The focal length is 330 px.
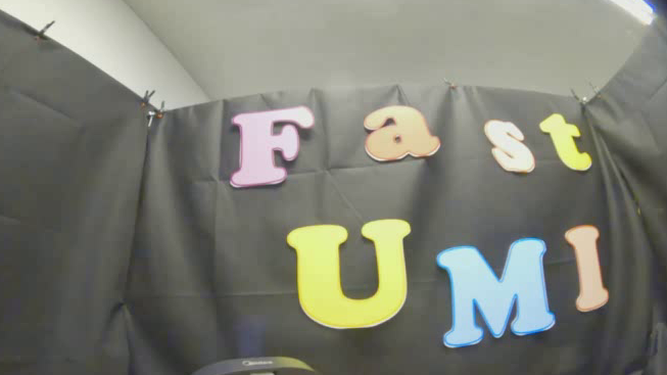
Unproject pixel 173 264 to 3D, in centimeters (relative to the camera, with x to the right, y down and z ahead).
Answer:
(-52.2, 27.6, 94.5)

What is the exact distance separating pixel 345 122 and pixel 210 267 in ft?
2.523

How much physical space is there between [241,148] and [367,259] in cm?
65.0

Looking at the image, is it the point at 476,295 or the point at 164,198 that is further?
the point at 164,198

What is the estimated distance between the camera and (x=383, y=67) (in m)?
2.791

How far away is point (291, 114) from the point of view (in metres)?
1.257

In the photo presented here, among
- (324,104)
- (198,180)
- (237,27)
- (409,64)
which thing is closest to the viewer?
(198,180)

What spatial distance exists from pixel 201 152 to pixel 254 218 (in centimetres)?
40.6

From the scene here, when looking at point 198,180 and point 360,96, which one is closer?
point 198,180

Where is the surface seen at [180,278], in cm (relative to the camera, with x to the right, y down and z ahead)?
(-48.7, 32.3, 91.9)

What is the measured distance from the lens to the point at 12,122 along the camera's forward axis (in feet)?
1.931

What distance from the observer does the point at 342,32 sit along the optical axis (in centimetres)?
248.9

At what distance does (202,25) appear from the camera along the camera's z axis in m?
2.375

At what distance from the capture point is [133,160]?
1133 millimetres

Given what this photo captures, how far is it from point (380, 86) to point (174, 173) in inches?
36.83

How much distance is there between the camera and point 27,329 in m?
0.464

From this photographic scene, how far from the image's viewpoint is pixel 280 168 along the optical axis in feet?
3.709

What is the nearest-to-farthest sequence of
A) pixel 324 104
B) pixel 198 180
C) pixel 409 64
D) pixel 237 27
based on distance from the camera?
pixel 198 180
pixel 324 104
pixel 237 27
pixel 409 64

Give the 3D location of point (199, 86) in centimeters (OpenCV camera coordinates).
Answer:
(-131.0, -125.2, 306.2)

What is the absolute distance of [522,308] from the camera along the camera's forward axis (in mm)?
827

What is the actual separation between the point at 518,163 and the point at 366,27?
1960 millimetres

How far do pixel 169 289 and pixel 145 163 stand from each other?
2.043ft

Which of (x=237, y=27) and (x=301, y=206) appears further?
(x=237, y=27)
